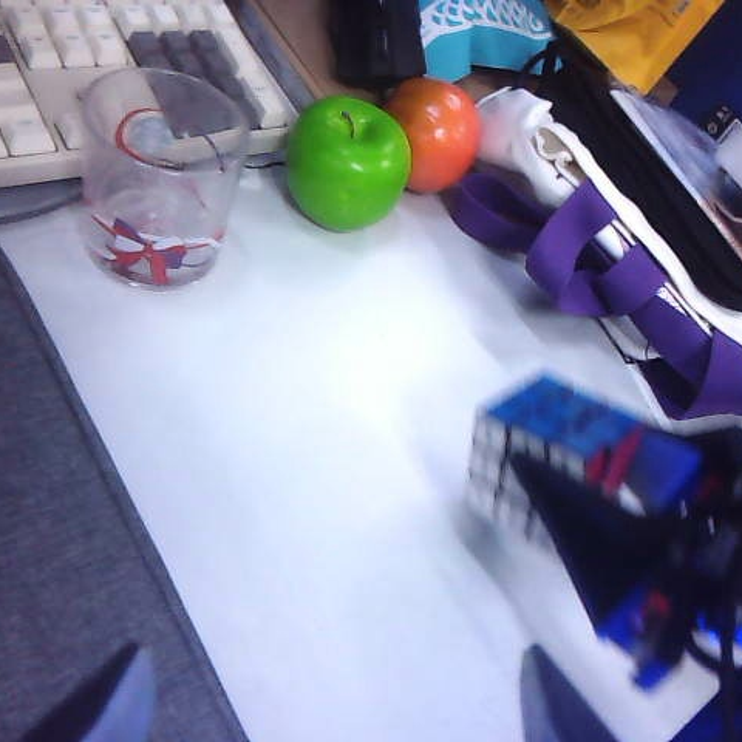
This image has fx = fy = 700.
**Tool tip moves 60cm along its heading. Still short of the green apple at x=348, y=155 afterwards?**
nope

